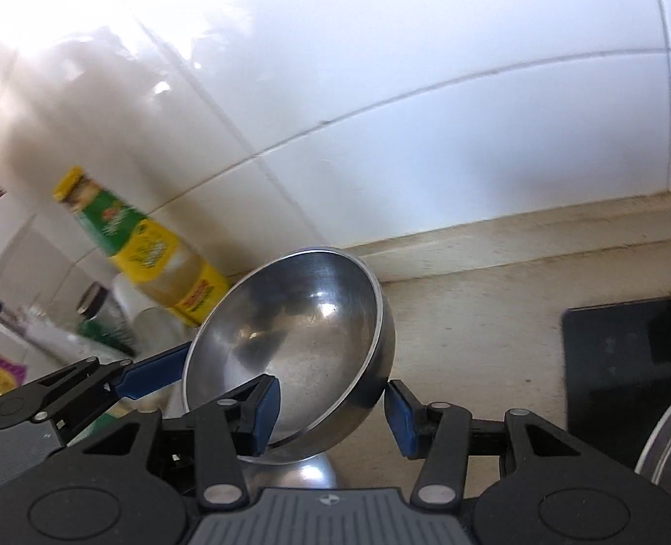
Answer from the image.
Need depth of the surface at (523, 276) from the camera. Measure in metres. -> That's 0.275 metres.
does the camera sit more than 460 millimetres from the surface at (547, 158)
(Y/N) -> N
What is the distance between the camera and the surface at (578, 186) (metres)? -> That's 0.226 metres.
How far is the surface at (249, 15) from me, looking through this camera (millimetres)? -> Depth: 183 millimetres.
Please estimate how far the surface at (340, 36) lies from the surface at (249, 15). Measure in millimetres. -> Roughly 59 millimetres in a straight line.
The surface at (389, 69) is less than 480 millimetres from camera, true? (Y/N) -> Y
